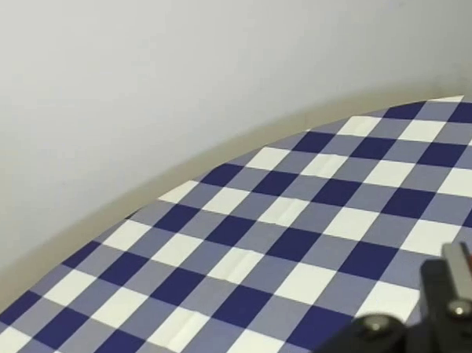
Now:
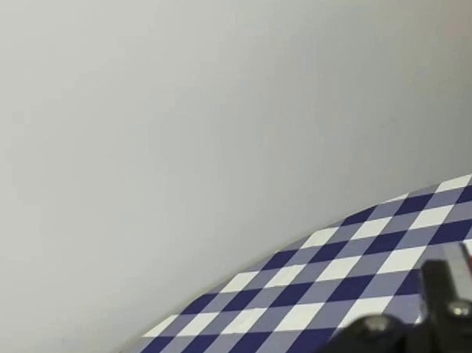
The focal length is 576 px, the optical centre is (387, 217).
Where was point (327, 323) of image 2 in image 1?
[388, 240]
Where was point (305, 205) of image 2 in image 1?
[331, 73]
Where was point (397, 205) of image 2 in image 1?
[452, 108]
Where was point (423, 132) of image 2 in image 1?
[462, 10]
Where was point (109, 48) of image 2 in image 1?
out of view
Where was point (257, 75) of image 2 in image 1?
out of view
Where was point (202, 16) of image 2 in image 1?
out of view
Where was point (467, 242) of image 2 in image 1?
out of view
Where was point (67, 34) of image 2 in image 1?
out of view
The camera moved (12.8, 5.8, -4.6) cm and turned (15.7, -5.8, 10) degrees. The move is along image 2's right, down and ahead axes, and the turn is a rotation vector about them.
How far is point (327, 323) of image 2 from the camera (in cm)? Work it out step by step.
Same point in image 1: (388, 240)
Lens distortion: small
Without the rotation = (388, 240) rotated by (-15.7, 5.8, -10) degrees = (467, 398)
Disparity in x = 467 - 327 = 140 px
Pixels from centre = 467 - 387 = 80 px
Depth = (focal length · move right - pixels from centre · move ahead) / disparity = (576 · 12.8 - 80 · (-4.6)) / 140 = (7372.8 - (-368)) / 140 = 7740.8 / 140 = 55.3 cm
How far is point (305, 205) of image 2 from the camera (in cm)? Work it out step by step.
Same point in image 1: (331, 73)
Lens distortion: small
Without the rotation = (331, 73) rotated by (-15.7, 5.8, -10) degrees = (381, 240)
Disparity in x = 381 - 305 = 76 px
Pixels from centre = 381 - 387 = -6 px
Depth = (focal length · move right - pixels from centre · move ahead) / disparity = (576 · 12.8 - (-6) · (-4.6)) / 76 = (7372.8 - 27.6) / 76 = 7345.2 / 76 = 96.6 cm
